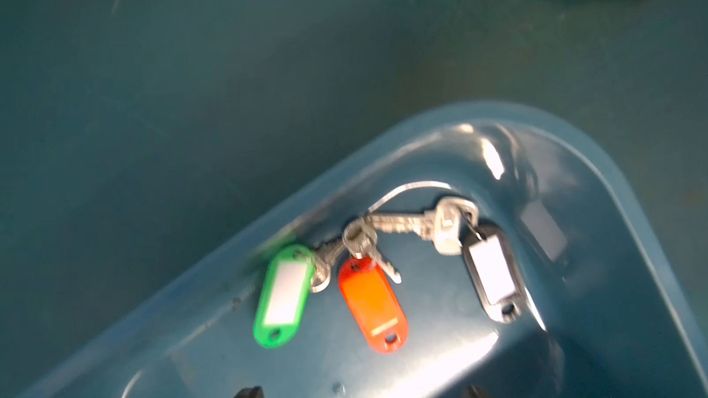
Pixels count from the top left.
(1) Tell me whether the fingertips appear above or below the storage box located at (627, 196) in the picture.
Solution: below
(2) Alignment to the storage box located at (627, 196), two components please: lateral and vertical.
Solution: right by 80 millimeters; up by 53 millimeters
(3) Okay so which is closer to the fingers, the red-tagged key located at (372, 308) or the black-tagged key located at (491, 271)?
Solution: the red-tagged key
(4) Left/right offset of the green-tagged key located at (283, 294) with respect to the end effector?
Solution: left by 35 millimeters
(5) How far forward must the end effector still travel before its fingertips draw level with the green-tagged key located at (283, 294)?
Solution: 40 millimeters
